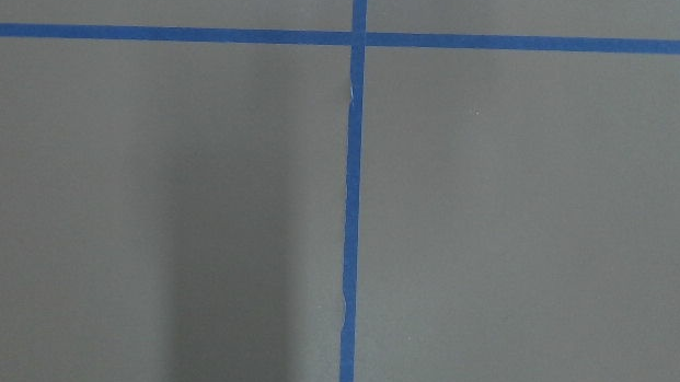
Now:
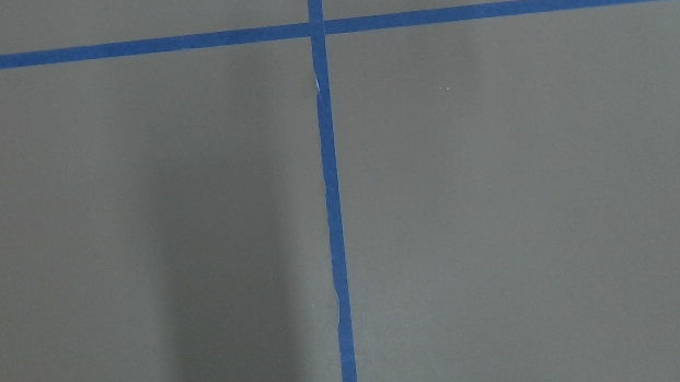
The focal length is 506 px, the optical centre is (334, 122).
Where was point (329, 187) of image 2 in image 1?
[349, 193]
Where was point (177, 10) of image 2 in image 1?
[226, 3]
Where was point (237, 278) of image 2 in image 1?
[249, 270]
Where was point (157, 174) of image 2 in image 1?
[184, 159]
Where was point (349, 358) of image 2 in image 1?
[348, 362]
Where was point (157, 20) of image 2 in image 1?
[204, 10]
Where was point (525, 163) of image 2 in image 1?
[542, 195]
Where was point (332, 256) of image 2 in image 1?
[344, 261]
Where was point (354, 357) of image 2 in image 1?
[353, 362]
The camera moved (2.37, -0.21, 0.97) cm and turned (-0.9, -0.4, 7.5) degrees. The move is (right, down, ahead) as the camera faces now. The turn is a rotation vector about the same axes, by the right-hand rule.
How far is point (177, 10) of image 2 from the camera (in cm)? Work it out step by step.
Same point in image 1: (226, 3)
Lens distortion: small
Without the rotation = (226, 3) rotated by (0.9, 0.4, -7.5) degrees = (214, 10)
Parallax in x = 214 - 177 = 37 px
Pixels from centre = 214 - 334 = -120 px
Depth = (focal length * move right - pixels from centre * move ahead) / parallax = (506 * 2.37 - (-120) * 0.97) / 37 = (1199.22 - (-116.4)) / 37 = 1315.62 / 37 = 35.6 cm
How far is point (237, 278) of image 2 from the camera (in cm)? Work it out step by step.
Same point in image 1: (249, 270)
Lens distortion: small
Without the rotation = (249, 270) rotated by (0.9, 0.4, -7.5) degrees = (272, 271)
Parallax in x = 272 - 237 = 35 px
Pixels from centre = 272 - 334 = -62 px
Depth = (focal length * move right - pixels from centre * move ahead) / parallax = (506 * 2.37 - (-62) * 0.97) / 35 = (1199.22 - (-60.14)) / 35 = 1259.36 / 35 = 36.0 cm
